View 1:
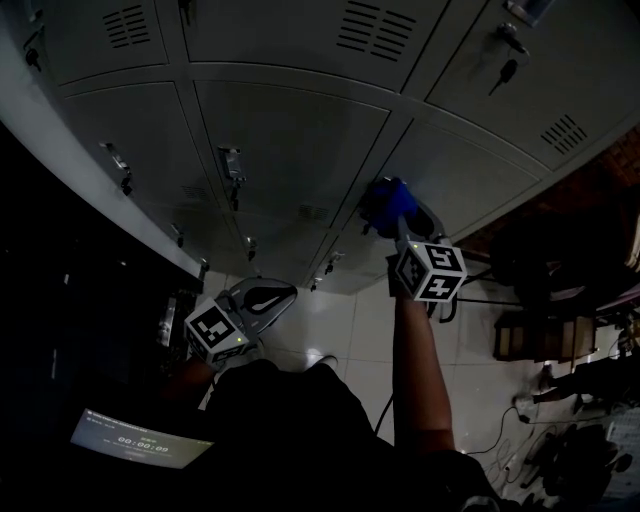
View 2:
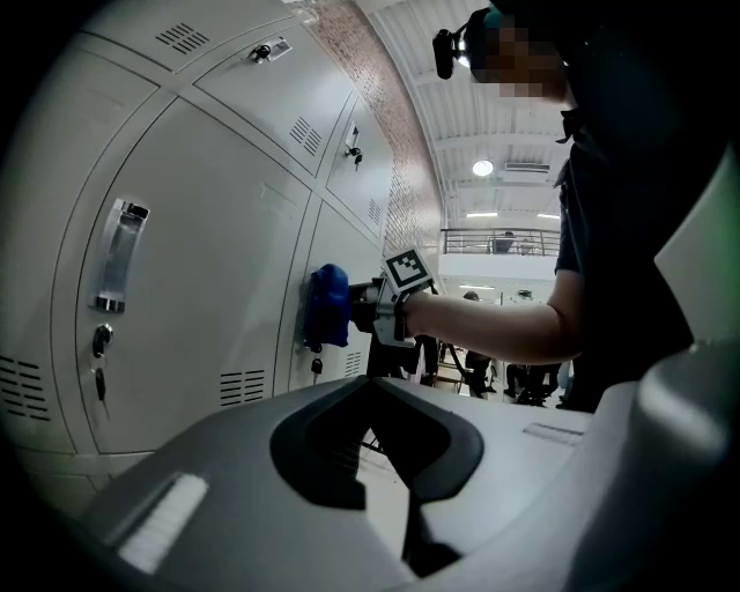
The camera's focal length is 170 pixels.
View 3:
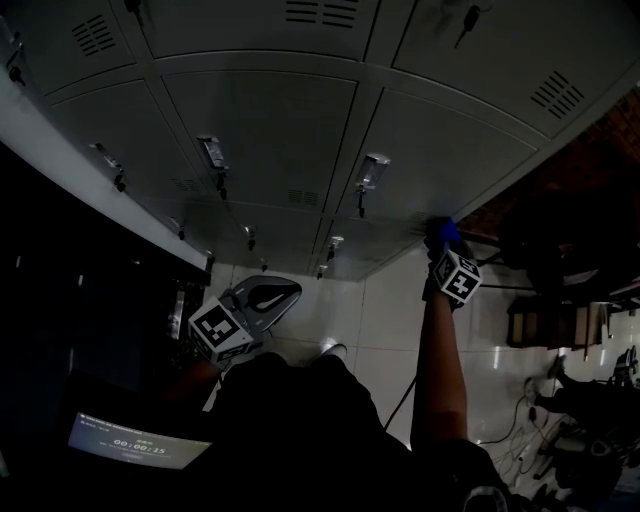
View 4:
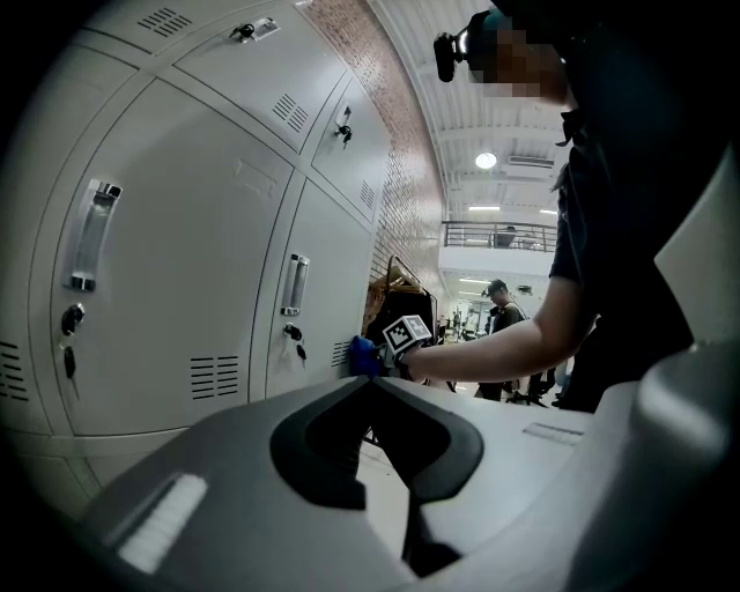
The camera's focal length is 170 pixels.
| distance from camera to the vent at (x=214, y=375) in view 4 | 18 cm |
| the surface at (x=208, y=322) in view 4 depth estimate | 17 cm |
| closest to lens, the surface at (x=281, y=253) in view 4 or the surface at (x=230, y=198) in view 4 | the surface at (x=230, y=198) in view 4 |
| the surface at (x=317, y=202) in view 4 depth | 31 cm |
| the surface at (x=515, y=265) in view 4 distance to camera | 373 cm |
